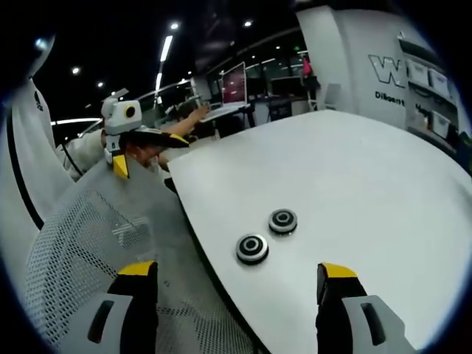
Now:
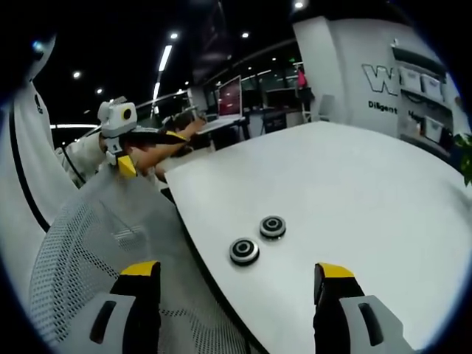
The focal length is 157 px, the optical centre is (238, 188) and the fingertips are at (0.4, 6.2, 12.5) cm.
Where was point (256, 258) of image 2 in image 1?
[265, 257]
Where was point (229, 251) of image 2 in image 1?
[236, 249]
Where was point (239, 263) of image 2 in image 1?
[246, 262]
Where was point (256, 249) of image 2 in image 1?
[265, 247]
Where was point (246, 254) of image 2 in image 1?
[254, 253]
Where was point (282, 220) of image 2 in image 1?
[294, 213]
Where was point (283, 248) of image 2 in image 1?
[294, 245]
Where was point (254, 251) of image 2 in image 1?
[262, 248]
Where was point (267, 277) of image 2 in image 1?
[276, 277]
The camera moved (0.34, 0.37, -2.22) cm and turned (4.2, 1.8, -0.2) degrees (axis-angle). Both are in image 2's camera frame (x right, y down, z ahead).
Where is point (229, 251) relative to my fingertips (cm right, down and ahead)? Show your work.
Match in image 1: (236, 249)
Lens distortion: too large to triangulate
Estimated depth ≈ 21.4 cm
Right of the camera ≈ -1.2 cm
Down from the camera ≈ 9.2 cm
From the fingertips = (right, down, depth) − fingertips = (-1.2, 9.2, 21.4) − (0.4, 6.2, 12.5) = (-1.6, 3.0, 8.9) cm
Would the fingertips close on that exact spot? no
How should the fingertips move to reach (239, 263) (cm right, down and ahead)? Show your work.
Match in image 1: (246, 262)
Lens distortion: too large to triangulate
Estimated depth ≈ 20.3 cm
Right of the camera ≈ 0.2 cm
Down from the camera ≈ 10.6 cm
From the fingertips = (right, down, depth) − fingertips = (0.2, 10.6, 20.3) − (0.4, 6.2, 12.5) = (-0.2, 4.4, 7.8) cm
Would the fingertips close on that exact spot? no
